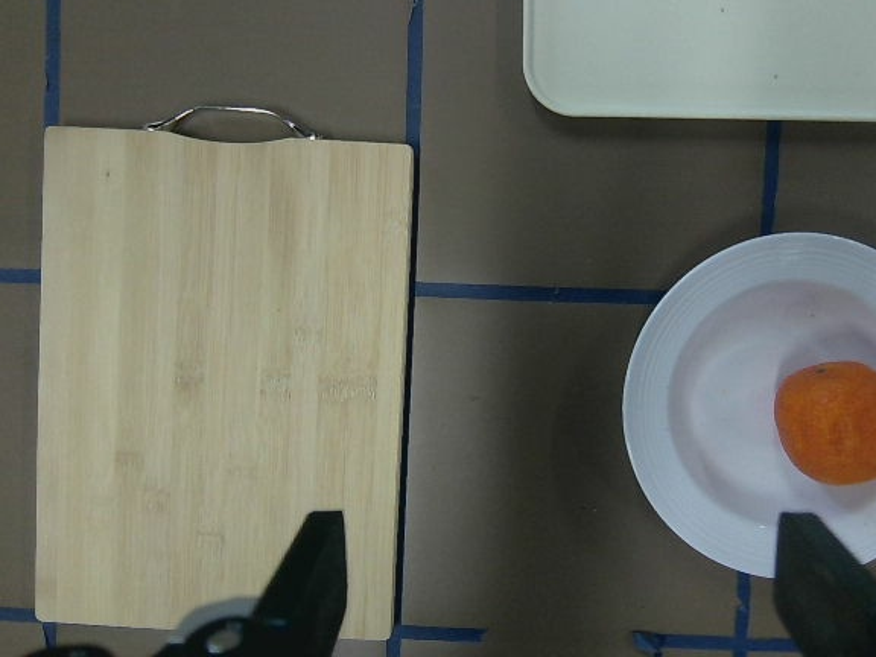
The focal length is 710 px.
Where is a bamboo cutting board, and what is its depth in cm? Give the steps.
Position in the image: (213, 385)
Opposite edges: (208, 601), (230, 143)
Apparent size = √((230 - 208)² + (601 - 143)²) = 459 px
Physical size ≈ 30.9 cm
Distance from the camera = focal length × physical size / apparent size = 710 × 30.9 / 459 = 47.8 cm
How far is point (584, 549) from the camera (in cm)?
48.7
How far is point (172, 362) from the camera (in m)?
0.469
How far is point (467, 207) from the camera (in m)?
0.474
